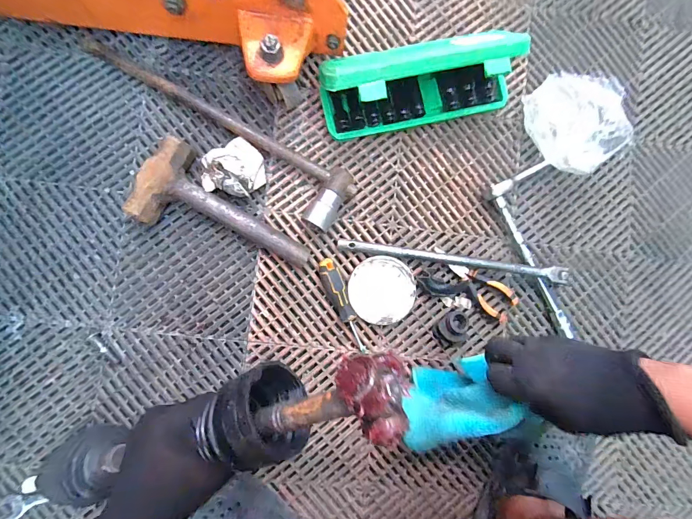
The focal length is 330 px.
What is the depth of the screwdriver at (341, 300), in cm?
49.3
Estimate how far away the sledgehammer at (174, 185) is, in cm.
48.2
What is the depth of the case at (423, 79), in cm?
48.1
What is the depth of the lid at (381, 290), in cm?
50.9
